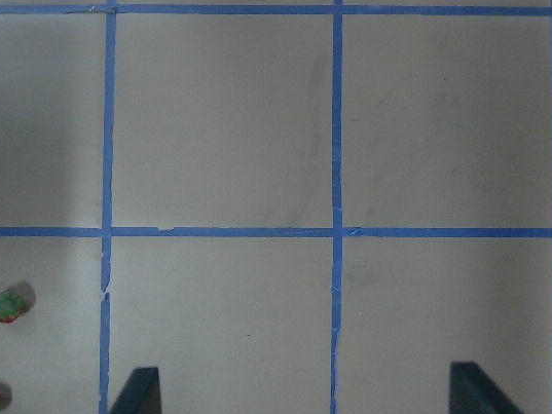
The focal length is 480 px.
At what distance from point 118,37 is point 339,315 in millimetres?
377

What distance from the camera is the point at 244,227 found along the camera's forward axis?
50.3 cm

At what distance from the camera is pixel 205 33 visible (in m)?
0.507

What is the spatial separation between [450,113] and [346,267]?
19.8 centimetres

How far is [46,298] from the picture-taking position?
49.4 cm

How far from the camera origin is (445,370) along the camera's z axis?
1.658ft

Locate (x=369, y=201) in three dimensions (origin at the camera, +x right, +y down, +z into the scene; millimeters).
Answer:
(99, -5, 508)

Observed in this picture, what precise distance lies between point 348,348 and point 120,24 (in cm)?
42.0

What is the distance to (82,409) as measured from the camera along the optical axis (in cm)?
49.2

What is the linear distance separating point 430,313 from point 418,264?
53mm

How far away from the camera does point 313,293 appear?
503 mm

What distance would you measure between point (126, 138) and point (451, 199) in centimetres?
35.0

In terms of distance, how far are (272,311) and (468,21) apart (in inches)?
14.73

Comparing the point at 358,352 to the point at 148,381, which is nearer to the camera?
the point at 148,381

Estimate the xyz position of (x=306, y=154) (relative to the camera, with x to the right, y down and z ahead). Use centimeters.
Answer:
(3.3, -5.6, 50.7)

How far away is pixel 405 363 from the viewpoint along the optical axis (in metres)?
0.504

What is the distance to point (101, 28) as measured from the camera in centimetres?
50.3

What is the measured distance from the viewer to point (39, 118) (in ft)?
1.637

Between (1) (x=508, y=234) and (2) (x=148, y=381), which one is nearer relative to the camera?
(2) (x=148, y=381)

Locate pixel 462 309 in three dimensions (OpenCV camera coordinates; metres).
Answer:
(0.196, 0.108, 0.508)

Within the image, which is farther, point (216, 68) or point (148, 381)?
point (216, 68)
